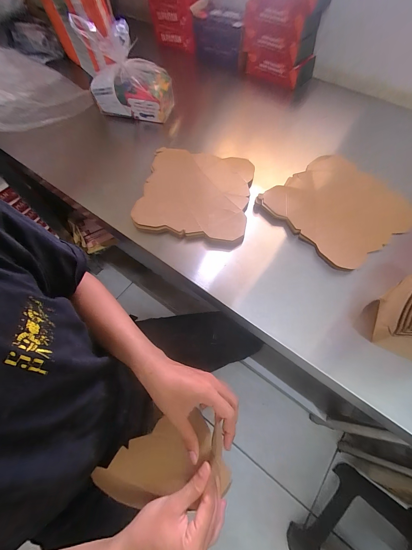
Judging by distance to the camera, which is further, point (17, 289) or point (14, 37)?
point (14, 37)

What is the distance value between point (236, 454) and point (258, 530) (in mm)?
231

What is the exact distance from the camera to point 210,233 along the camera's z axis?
0.491m

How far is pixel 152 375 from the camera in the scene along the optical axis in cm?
34.3

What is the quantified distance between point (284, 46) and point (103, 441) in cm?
104.0

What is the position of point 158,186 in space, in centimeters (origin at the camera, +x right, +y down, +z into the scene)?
(-11.1, -20.7, 56.6)

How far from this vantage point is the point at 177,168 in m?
0.586

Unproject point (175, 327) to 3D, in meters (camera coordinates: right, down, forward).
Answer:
(-0.080, 0.138, 0.645)

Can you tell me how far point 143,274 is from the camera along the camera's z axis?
3.860 ft

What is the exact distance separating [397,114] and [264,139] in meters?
0.444

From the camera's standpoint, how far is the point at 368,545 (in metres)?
0.874

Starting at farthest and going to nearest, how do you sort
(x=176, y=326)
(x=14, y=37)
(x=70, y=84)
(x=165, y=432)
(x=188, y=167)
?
(x=14, y=37) > (x=70, y=84) > (x=176, y=326) > (x=188, y=167) > (x=165, y=432)

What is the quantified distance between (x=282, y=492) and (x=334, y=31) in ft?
4.930

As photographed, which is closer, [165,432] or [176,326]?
[165,432]

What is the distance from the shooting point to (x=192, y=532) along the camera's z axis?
28.0 centimetres

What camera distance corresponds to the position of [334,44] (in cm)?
67.4

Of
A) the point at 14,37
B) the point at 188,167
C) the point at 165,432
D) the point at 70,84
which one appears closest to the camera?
the point at 165,432

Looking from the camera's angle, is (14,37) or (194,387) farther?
(14,37)

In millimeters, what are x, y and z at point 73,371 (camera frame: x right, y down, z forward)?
(-157, 115, 289)

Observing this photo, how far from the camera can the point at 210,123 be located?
106.8 cm

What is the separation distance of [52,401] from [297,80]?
38.94 inches

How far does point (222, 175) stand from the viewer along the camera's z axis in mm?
557

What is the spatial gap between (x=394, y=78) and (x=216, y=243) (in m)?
0.746
